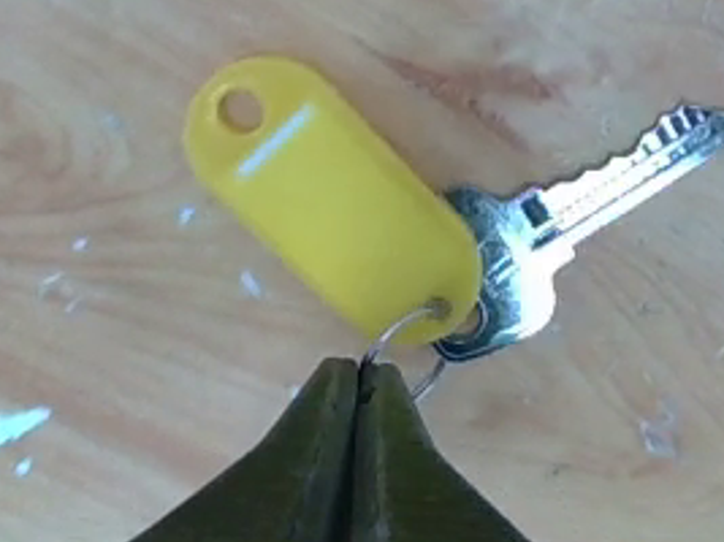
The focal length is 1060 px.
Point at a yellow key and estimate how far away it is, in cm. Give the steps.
Location: (277, 142)
Edges: (211, 78), (460, 327)
Size in the image = sqrt((460 - 211)**2 + (327 - 78)**2) = 352 px
Real size ~ 5.0 cm
Depth = focal length * real size / size in the image = 1060 * 5.0 / 352 = 15.1 cm
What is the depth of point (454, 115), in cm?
14.5
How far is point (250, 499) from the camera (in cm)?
9.3
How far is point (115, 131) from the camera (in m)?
0.144
